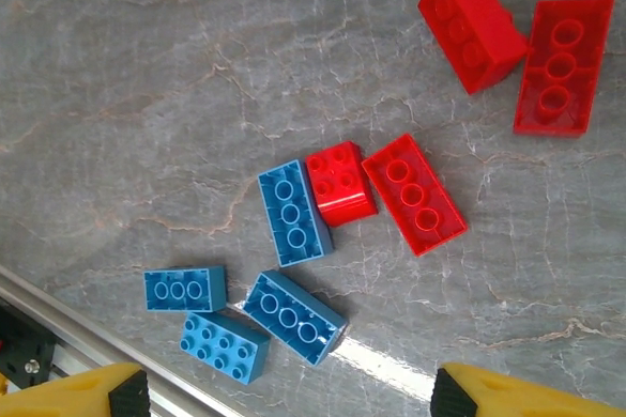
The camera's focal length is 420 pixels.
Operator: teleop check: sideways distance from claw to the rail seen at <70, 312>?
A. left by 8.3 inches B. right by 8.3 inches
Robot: A. left by 8.3 inches
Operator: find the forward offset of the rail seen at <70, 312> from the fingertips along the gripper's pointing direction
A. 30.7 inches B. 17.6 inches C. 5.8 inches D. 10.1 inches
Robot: D. 10.1 inches
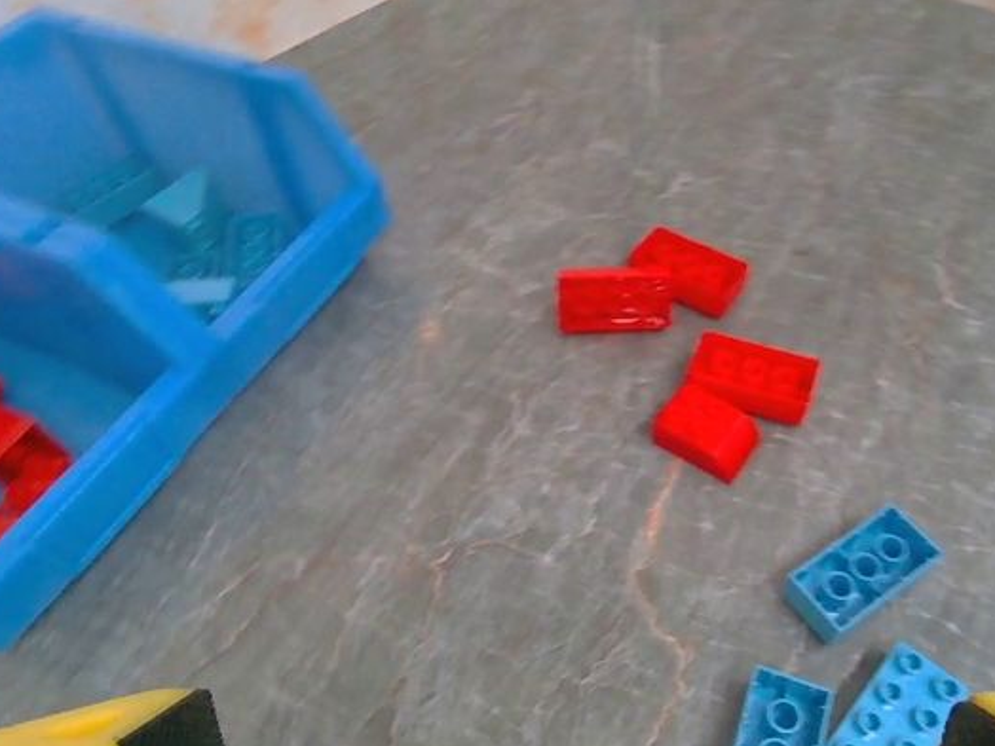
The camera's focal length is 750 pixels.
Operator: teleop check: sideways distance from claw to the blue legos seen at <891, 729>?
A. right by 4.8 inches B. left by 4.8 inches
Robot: A. right by 4.8 inches
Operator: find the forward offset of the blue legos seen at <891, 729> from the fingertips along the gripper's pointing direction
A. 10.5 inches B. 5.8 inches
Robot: B. 5.8 inches
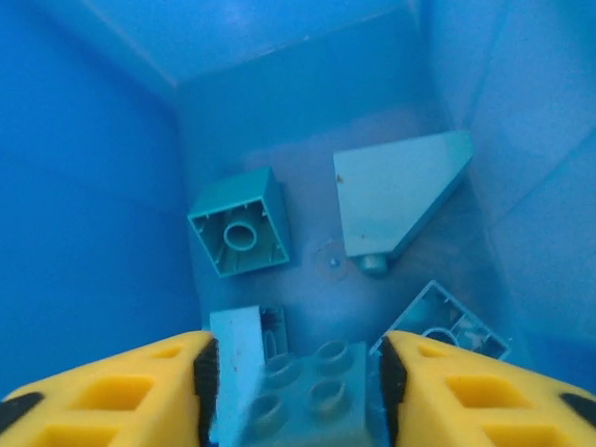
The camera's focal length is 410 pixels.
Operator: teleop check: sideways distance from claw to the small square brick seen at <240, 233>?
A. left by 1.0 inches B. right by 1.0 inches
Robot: A. left by 1.0 inches
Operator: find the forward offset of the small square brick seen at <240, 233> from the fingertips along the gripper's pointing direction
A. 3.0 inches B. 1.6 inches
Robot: A. 3.0 inches
